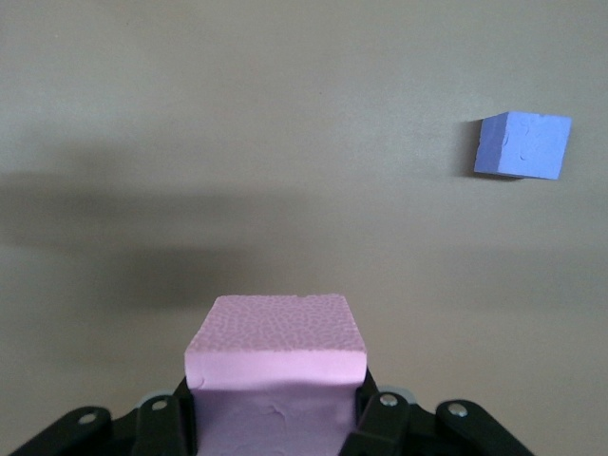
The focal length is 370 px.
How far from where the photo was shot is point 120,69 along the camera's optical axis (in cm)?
40.1

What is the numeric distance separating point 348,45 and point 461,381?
413 millimetres

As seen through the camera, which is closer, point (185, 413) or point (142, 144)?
point (185, 413)

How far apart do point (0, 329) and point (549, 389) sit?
0.68 meters

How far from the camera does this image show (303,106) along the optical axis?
0.40 meters

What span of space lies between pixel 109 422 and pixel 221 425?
33 millimetres

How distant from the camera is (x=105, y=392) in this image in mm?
467

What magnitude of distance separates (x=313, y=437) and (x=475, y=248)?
36.2 cm

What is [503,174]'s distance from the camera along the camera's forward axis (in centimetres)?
35.9

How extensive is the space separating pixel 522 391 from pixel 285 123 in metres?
0.43

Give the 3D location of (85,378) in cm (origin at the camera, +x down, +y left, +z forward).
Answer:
(19.0, 28.2, 46.4)

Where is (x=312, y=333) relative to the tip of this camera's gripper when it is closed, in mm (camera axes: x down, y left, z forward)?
(-24, -13, -37)

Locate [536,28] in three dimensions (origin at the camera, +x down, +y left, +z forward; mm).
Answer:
(-210, -240, 380)

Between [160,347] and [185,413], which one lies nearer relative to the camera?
[185,413]

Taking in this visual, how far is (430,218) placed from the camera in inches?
16.38

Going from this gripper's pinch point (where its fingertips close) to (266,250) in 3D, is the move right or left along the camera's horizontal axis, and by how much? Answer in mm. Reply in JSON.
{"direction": "left", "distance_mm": 36}

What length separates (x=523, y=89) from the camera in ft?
1.28

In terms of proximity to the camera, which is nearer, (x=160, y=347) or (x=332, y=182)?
(x=332, y=182)

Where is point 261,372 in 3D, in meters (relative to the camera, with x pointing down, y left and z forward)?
(0.044, 0.014, 0.114)

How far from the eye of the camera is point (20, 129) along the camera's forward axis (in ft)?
1.36

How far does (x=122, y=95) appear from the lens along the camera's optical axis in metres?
0.41

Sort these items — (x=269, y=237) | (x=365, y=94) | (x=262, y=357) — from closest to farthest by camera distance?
(x=262, y=357) < (x=365, y=94) < (x=269, y=237)

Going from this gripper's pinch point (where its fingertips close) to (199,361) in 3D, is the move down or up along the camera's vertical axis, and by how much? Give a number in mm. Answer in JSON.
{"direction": "up", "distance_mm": 18}

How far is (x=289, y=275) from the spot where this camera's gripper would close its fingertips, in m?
0.27

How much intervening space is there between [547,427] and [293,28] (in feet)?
1.84

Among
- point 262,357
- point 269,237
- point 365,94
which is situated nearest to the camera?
point 262,357

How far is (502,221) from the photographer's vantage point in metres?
0.41
